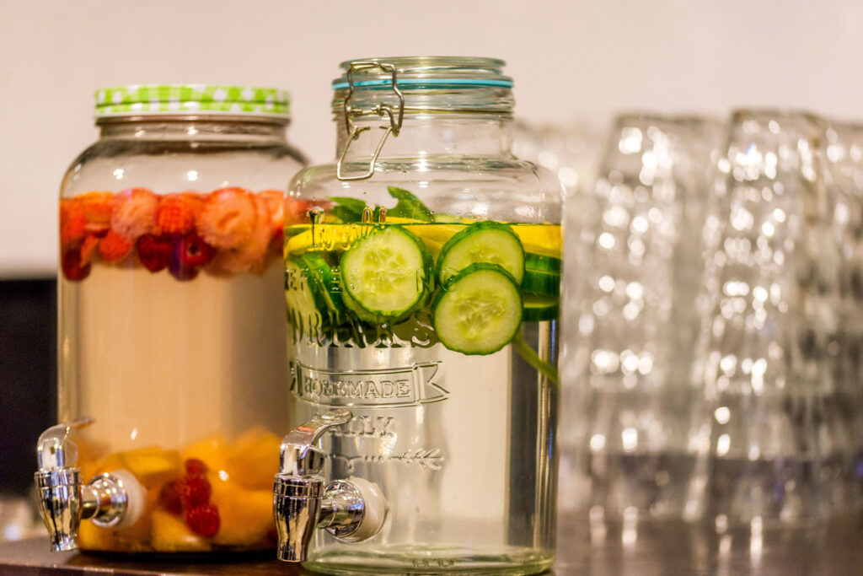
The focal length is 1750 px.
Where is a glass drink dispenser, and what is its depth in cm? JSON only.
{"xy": [171, 323], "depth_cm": 104.4}
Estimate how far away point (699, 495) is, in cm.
124.6
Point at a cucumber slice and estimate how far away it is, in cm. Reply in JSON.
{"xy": [387, 274], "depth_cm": 95.3}
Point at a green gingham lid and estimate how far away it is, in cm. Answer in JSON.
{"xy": [190, 101], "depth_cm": 106.8}
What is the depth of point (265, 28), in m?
1.591
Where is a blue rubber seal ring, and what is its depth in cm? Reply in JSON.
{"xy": [427, 81], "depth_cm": 100.0}
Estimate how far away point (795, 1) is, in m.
1.440
